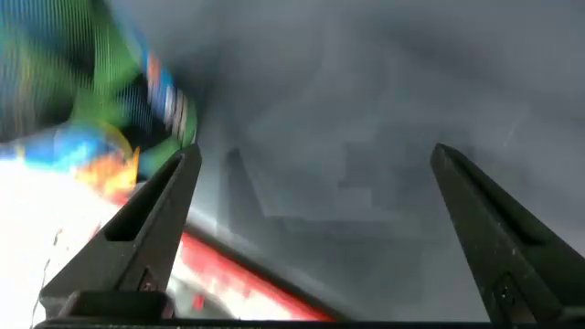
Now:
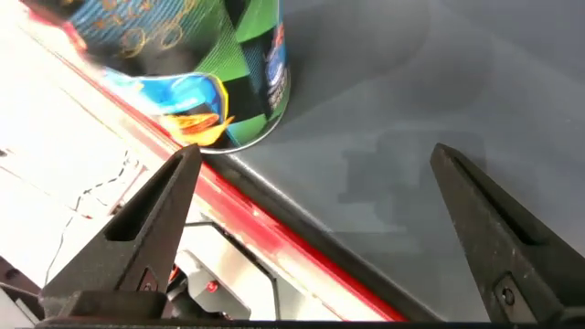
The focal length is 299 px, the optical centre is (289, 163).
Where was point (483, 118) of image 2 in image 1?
[339, 107]
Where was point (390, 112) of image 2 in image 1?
[256, 114]
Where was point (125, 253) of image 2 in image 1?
on the gripper
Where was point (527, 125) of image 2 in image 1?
[378, 108]
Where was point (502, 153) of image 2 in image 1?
[356, 136]
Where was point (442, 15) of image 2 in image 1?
[297, 21]
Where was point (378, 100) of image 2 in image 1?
[245, 104]
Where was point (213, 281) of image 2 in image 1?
[199, 300]
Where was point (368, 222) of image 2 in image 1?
[243, 216]
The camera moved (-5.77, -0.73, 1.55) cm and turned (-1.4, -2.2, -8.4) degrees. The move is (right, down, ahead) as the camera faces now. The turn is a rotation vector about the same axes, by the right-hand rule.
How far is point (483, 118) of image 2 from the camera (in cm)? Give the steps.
Match in image 1: (339, 107)
Lens distortion: small
With the camera's turn undone = (339, 107) rotated by (1.4, 2.2, 8.4) degrees = (359, 108)
Parallax in x = 359 − 483 = -124 px
Pixels from centre = 359 − 289 = 70 px
Depth = (focal length × move right − pixels from centre × move ahead) / parallax = (299 × (-5.77) − 70 × 1.55) / (-124) = (-1725.23 − 108.5) / (-124) = -1833.73 / (-124) = 14.8 cm
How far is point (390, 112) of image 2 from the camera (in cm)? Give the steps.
Match in image 1: (256, 114)
Lens distortion: small
With the camera's turn undone = (256, 114) rotated by (1.4, 2.2, 8.4) degrees = (275, 103)
Parallax in x = 275 − 390 = -115 px
Pixels from centre = 275 − 289 = -14 px
Depth = (focal length × move right − pixels from centre × move ahead) / parallax = (299 × (-5.77) − (-14) × 1.55) / (-115) = (-1725.23 − (-21.7)) / (-115) = -1703.53 / (-115) = 14.8 cm
